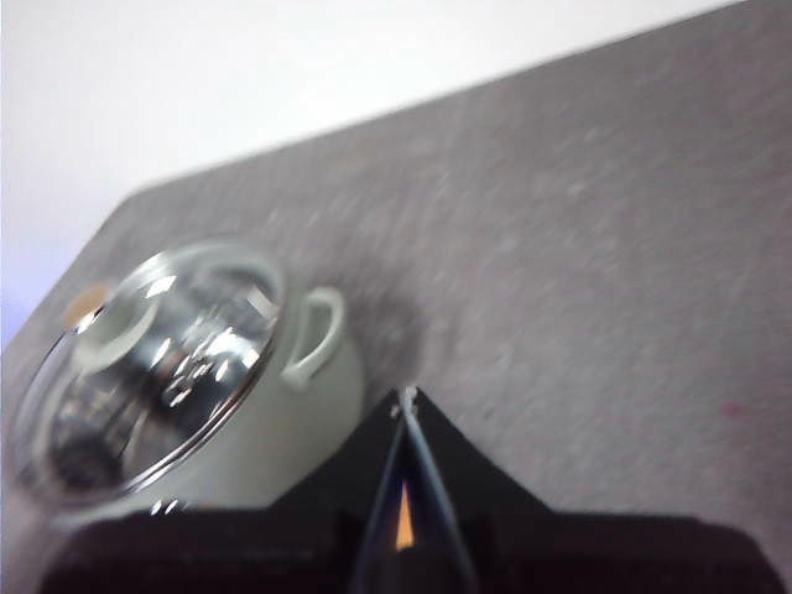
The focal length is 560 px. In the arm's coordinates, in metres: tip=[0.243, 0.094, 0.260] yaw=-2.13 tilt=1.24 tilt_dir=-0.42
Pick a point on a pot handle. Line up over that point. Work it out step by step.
Pot handle: at (329, 349)
Spot straight below the gripper: below the image
Error right in the image ≈ -0.103 m
Error up in the image ≈ 0.163 m
Image right, in the arm's axes = (cos(yaw), sin(yaw)) = (cos(-2.13), sin(-2.13)) = (-0.531, -0.848)
Image up, in the arm's axes = (-sin(yaw), cos(yaw)) = (0.848, -0.531)
Move = error right × image right + error up × image up = -0.103 × (-0.531, -0.848) + 0.163 × (0.848, -0.531) = (0.193, 0.001) m
Target = tip + move = (0.243, 0.094) + (0.193, 0.001) = (0.436, 0.095) m
Distance to move = √(0.193² + 0.001²) = 0.193 m
Already lined up (within 0.02 m)? 0.193 ≥ 0.02, so no
